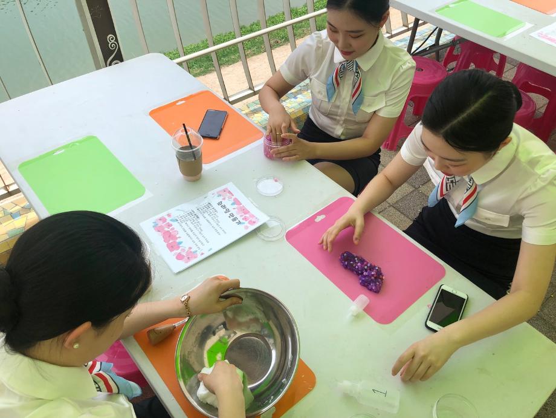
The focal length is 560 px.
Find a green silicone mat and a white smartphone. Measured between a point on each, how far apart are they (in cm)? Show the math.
Green silicone mat: at (81, 178), depth ≈ 159.0 cm
White smartphone: at (446, 308), depth ≈ 131.9 cm
Difference in the image plane ≈ 101.3 cm
Depth difference = 159.0 − 131.9 = 27.1 cm
Straight-line distance = √(difference in the image plane² + depth difference²) = √(101.3² + 27.1²) = 104.9 cm
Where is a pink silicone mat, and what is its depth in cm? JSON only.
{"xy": [375, 250], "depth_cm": 144.0}
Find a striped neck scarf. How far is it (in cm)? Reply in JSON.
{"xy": [355, 85], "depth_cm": 180.8}
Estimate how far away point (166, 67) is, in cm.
201.1
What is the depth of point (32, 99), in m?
1.838
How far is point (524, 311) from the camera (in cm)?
128.2
